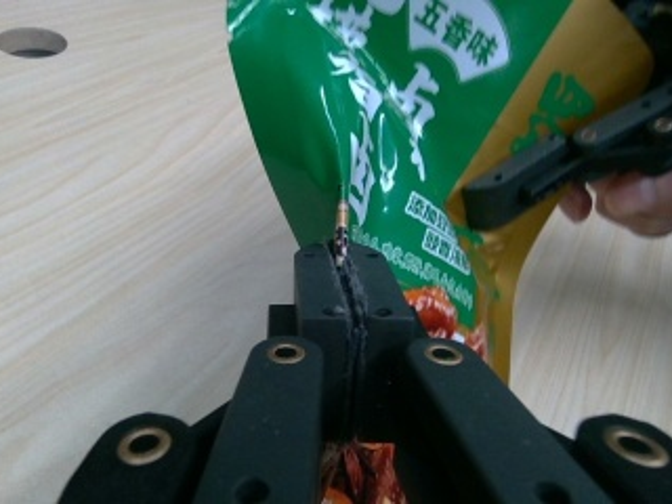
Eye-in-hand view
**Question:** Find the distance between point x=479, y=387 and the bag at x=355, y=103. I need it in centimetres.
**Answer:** 7.9 cm.

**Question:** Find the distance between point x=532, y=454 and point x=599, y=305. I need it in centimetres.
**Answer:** 28.7 cm.

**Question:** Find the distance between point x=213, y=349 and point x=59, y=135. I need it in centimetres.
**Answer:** 17.8 cm.

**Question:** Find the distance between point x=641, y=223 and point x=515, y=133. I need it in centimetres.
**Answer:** 9.5 cm.

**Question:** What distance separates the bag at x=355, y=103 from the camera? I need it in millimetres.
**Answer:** 118 mm.

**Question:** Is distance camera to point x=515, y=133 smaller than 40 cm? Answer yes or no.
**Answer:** Yes.

